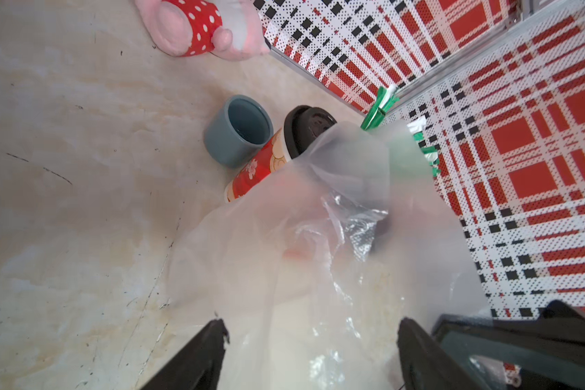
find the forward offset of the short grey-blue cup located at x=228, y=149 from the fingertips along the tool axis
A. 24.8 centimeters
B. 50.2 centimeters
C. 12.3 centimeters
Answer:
A.
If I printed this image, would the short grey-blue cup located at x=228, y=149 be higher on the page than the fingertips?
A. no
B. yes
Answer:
B.
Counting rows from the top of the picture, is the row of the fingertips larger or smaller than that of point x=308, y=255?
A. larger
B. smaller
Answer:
A.
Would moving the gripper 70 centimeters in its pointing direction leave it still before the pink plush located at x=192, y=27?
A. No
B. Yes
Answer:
A.
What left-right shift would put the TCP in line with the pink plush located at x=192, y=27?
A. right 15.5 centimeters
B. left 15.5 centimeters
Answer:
B.
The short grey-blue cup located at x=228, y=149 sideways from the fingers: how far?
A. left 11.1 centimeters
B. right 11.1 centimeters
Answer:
A.
